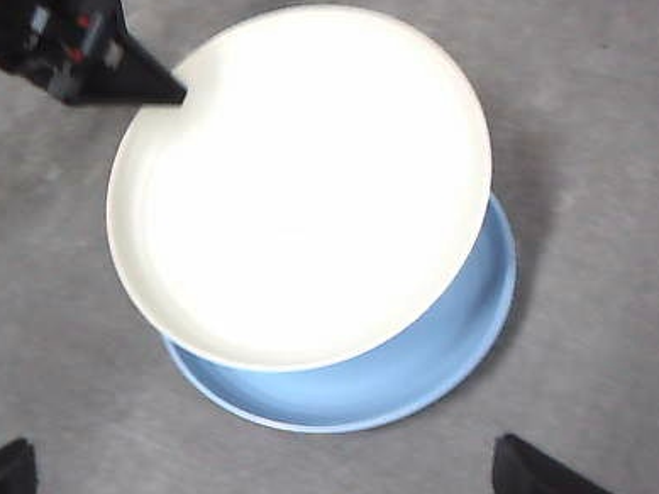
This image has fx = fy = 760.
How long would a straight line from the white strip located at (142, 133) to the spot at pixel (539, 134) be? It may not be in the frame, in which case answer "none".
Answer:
none
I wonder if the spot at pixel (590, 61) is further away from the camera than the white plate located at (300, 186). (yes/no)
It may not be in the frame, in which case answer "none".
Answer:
Yes.
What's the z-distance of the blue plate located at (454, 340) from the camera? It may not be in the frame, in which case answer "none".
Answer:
The camera is 41 cm from the blue plate located at (454, 340).
